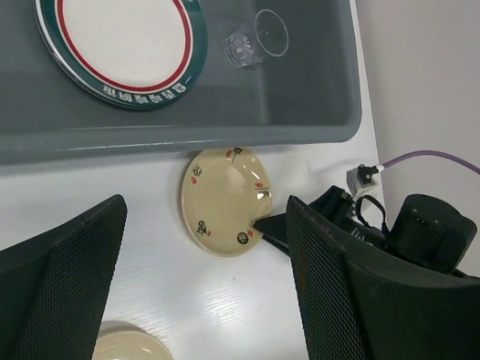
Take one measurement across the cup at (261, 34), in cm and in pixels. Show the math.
True size ~ 8.9 cm
Edge pixels: (225, 45), (287, 28)
Size in the image = sqrt((287 - 225)**2 + (45 - 28)**2) = 64 px
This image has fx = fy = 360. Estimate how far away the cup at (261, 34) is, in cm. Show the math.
Depth = focal length * true size / size in the image = 360 * 8.9 / 64 = 50.1 cm
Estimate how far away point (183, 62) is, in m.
0.440
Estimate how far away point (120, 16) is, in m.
0.402
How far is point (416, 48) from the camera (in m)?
0.699
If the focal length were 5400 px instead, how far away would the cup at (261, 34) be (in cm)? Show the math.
Depth = focal length * true size / size in the image = 5400 * 8.9 / 64 = 750.9 cm
